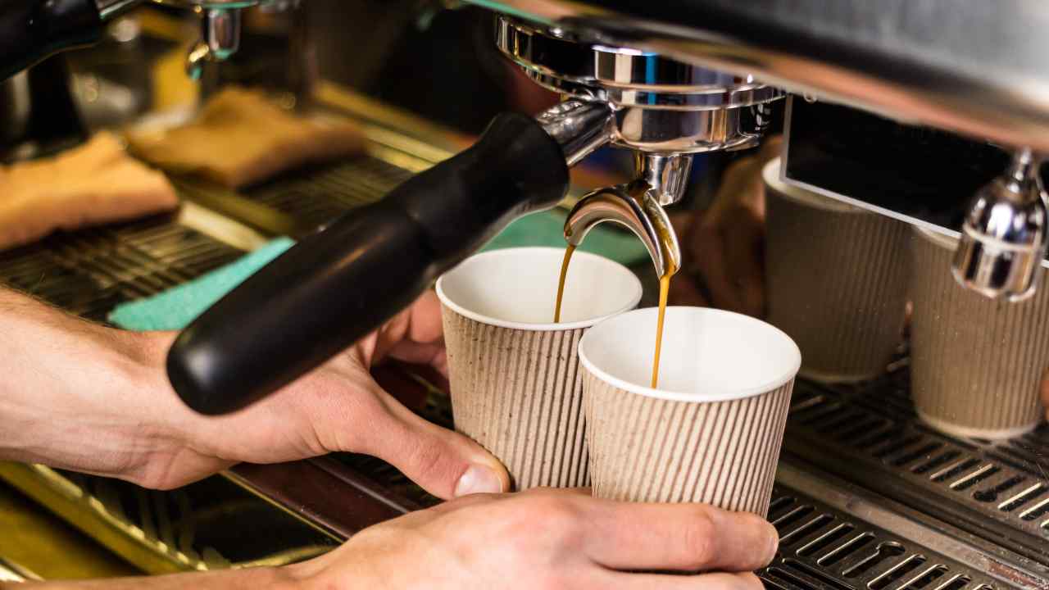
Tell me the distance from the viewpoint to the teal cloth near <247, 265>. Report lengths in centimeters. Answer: around 90.2 cm
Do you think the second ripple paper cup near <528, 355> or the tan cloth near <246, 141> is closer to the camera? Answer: the second ripple paper cup
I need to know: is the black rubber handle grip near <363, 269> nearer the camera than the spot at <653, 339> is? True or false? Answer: true
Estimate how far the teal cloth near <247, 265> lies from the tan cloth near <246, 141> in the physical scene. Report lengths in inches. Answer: around 6.9 in
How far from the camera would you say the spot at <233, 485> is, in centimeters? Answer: around 72.4 cm
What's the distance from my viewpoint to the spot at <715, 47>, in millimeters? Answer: around 518 mm
